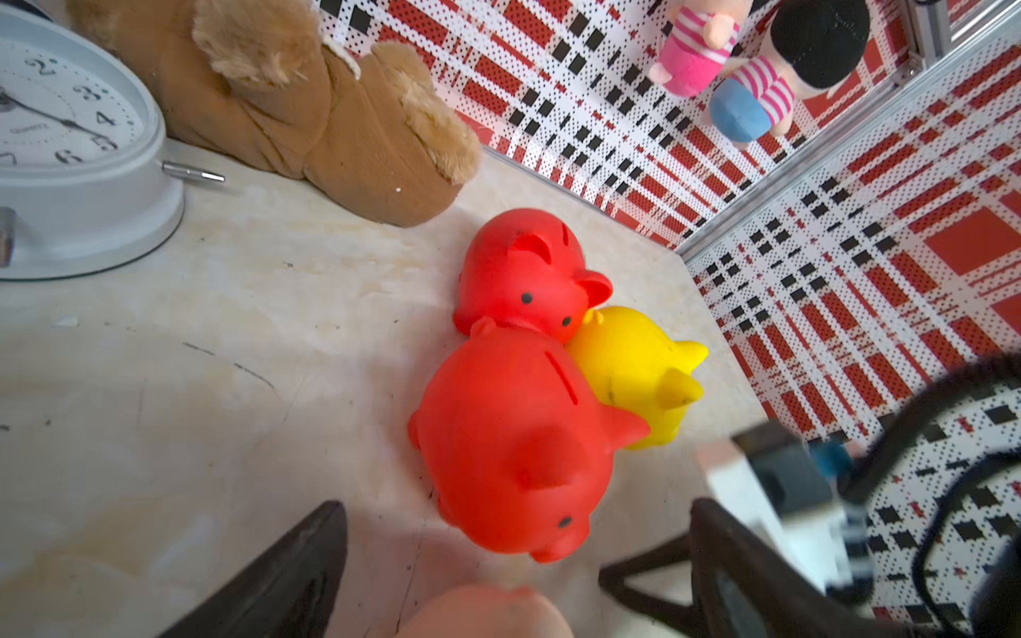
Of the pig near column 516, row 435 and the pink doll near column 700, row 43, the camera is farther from the pink doll.
